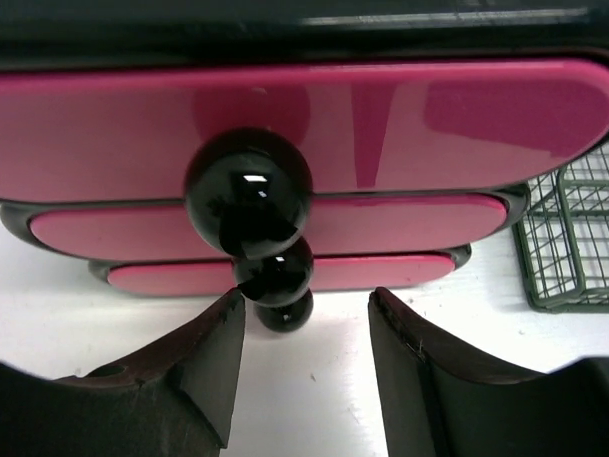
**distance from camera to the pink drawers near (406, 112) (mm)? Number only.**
87

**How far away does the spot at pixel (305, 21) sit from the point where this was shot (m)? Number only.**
0.071

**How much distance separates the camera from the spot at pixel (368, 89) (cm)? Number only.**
8.0

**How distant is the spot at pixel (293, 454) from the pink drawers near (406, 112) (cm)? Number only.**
18.6

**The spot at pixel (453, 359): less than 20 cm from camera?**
yes

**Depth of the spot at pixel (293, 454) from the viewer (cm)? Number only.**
20.2

